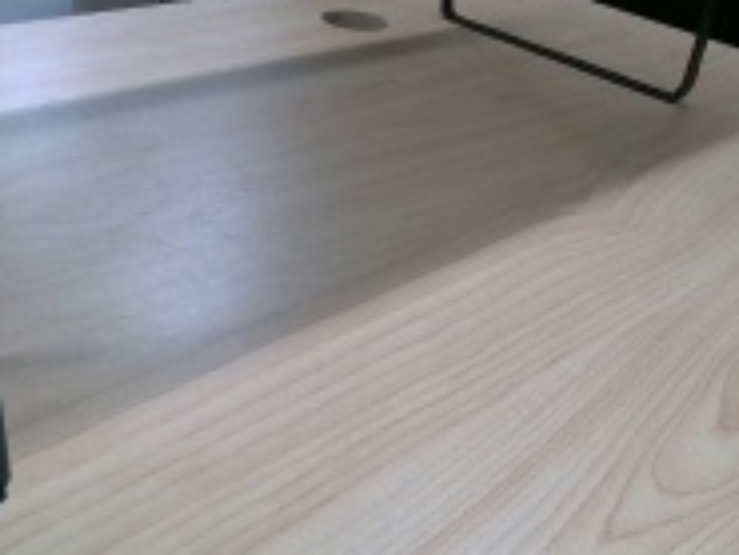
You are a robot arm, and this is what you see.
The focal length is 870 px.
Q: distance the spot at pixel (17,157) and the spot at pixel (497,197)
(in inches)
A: 9.5 inches
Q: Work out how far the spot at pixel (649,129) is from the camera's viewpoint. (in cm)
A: 56.8 centimeters
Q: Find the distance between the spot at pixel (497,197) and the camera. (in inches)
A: 17.6 inches
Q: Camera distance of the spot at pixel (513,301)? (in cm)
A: 36.1 centimeters
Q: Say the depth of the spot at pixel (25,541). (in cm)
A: 21.8 centimeters
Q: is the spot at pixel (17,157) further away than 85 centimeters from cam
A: No
